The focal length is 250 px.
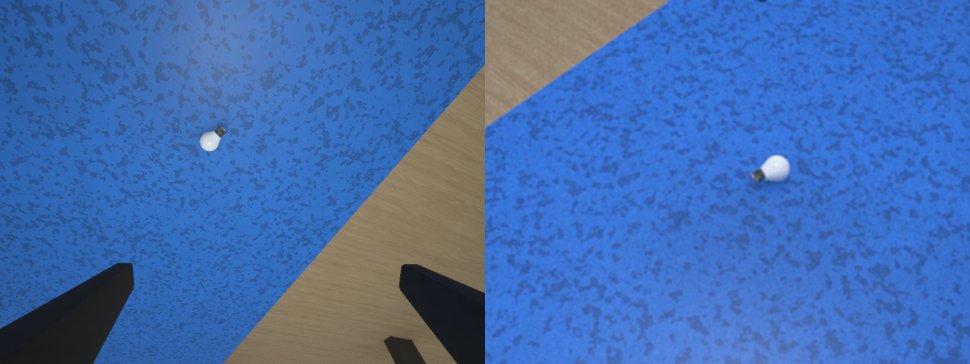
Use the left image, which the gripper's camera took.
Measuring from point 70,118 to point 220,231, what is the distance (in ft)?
0.871

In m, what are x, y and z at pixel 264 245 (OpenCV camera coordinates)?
(0.039, 0.113, 0.446)

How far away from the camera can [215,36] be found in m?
0.260

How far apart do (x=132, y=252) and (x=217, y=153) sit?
24.4 centimetres

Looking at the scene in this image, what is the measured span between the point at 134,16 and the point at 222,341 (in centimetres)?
69.2

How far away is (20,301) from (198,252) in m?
0.373

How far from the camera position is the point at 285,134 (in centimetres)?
32.9

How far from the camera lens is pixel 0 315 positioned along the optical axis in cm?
49.9

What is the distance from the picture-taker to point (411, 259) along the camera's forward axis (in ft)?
6.628

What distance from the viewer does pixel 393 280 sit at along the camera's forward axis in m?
2.168

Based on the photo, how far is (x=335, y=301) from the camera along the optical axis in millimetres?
2286

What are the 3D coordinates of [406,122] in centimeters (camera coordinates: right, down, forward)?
(22.1, -8.0, 33.4)

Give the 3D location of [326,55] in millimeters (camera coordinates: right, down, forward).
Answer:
(95, -144, 279)

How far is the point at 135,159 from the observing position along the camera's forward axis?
1.088ft

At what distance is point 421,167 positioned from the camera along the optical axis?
4.978ft

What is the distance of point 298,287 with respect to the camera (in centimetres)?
211.8

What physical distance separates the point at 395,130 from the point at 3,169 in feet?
1.735

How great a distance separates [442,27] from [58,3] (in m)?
0.400
